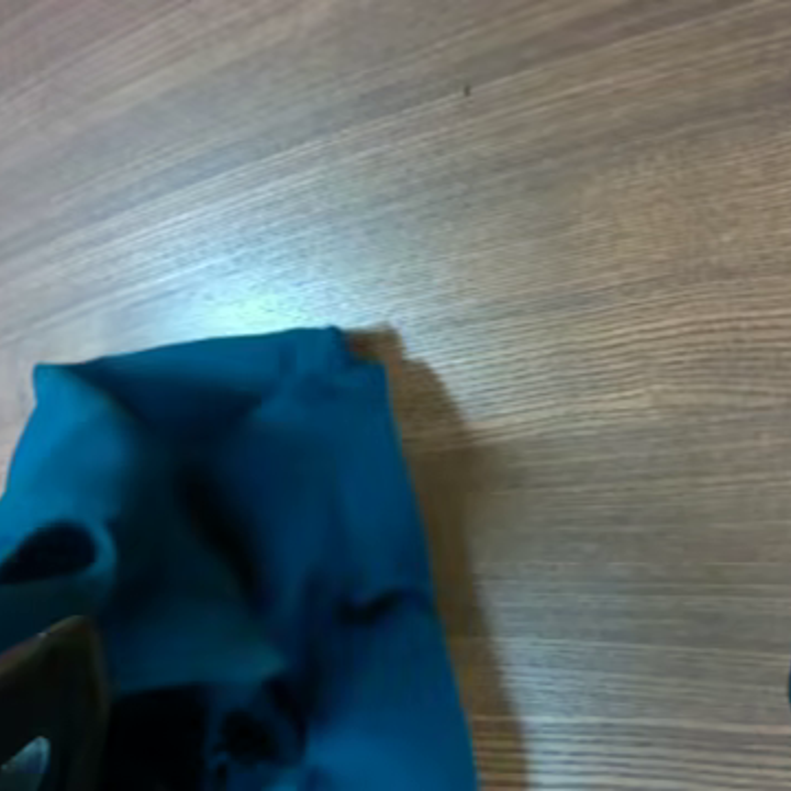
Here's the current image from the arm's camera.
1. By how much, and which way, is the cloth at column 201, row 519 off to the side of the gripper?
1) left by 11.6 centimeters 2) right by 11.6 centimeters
1) left by 11.6 centimeters
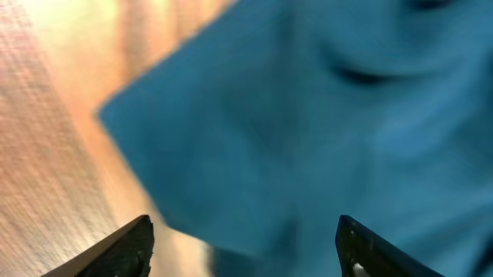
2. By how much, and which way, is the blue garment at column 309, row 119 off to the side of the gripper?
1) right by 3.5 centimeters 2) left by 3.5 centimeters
1) right by 3.5 centimeters
